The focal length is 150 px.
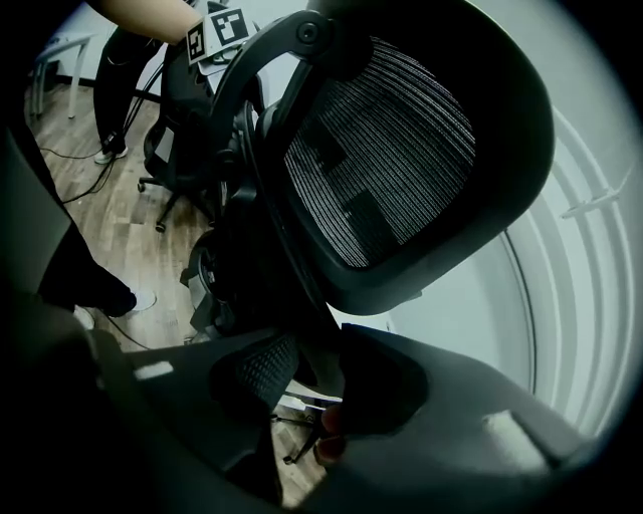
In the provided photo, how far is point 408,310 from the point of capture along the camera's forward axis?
0.92m

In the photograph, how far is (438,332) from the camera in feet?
2.88

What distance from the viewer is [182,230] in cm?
81.7

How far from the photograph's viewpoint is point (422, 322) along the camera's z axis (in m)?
0.90

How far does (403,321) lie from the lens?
916mm

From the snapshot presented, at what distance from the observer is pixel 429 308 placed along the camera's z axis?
0.89 m

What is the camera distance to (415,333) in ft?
2.95

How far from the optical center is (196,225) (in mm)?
910
